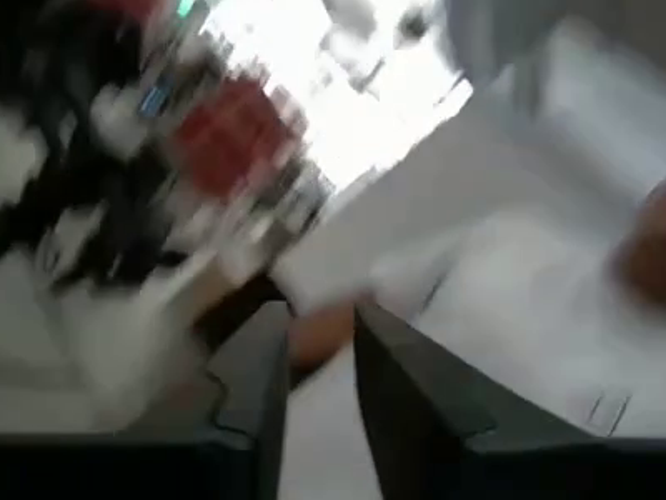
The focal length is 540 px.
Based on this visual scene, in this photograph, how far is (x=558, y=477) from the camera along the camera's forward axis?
4.5 cm

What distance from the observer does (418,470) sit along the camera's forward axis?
2.91 inches

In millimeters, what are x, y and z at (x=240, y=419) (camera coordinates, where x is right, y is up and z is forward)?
(-11, -19, 61)

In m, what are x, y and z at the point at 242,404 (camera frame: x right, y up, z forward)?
(-0.011, -0.018, 0.065)

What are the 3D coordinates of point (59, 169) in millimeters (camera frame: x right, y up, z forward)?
(-397, 117, 741)

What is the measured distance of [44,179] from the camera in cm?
74.3

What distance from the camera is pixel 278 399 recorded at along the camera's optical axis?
74mm

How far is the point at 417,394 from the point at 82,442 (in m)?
0.048

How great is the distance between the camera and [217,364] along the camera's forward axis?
2.96 inches

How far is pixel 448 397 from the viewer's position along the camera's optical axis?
69mm

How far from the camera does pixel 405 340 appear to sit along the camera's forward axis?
8.8cm

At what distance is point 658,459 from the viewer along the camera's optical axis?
0.124ft

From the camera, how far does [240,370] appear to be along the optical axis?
0.243ft
